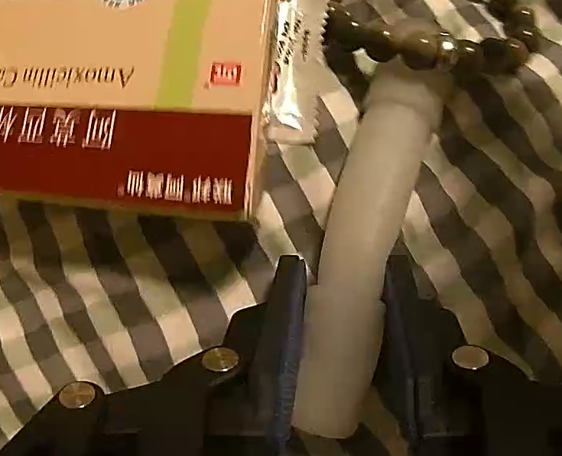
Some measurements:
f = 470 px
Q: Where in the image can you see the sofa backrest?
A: can't see any sofa backrest
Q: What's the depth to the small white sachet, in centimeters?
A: around 12.8 centimetres
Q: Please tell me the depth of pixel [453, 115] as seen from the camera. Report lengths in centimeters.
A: around 12.4 centimetres
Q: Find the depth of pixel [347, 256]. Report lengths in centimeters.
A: around 11.2 centimetres
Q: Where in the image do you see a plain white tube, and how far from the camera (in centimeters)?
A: [374, 194], 11.4 centimetres
